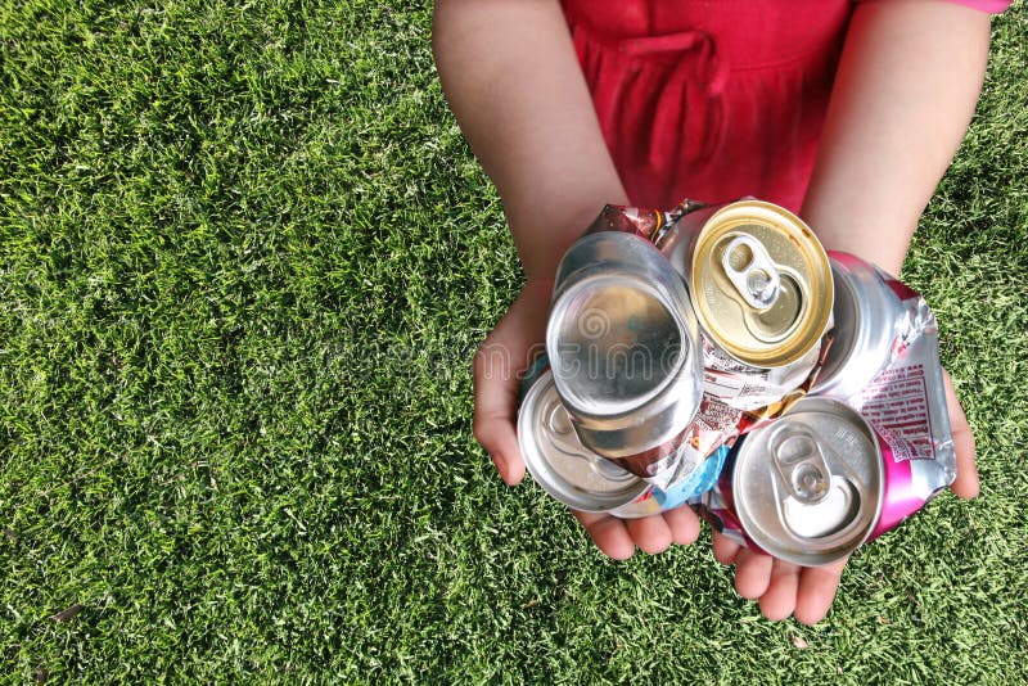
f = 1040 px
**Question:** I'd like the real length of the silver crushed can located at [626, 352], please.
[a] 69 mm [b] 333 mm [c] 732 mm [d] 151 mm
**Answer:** [a] 69 mm

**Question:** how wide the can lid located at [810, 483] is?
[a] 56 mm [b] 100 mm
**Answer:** [a] 56 mm

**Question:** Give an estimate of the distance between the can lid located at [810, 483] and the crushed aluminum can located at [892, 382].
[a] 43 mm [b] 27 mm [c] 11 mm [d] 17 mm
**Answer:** [a] 43 mm

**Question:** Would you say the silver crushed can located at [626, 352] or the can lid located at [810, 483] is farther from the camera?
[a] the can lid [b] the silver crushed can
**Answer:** [a] the can lid

